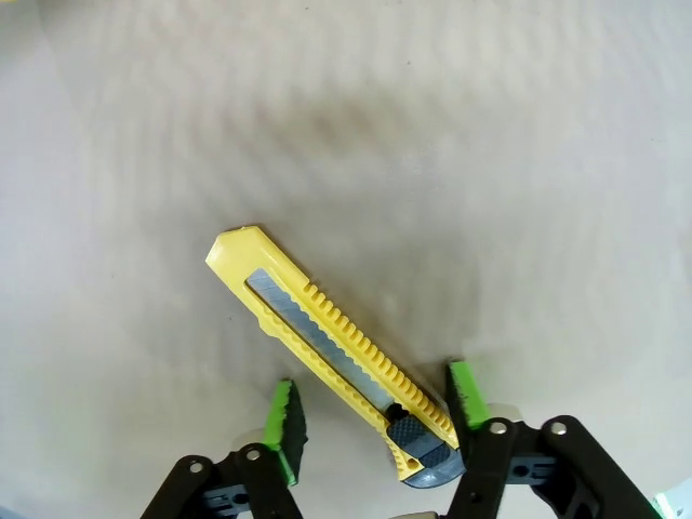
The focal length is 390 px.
the knife at (324, 342) distance from viewpoint: 13.6 cm
the spot at (624, 150) depth (from camera): 11.8 cm
the spot at (257, 150) camera distance: 12.3 cm
the spot at (548, 156) vs the spot at (398, 460) closest: The spot at (548, 156)
depth reading for the spot at (78, 279): 14.0 cm
the spot at (602, 317) depth value: 14.0 cm
lens-to-spot at (349, 341) distance: 13.4 cm
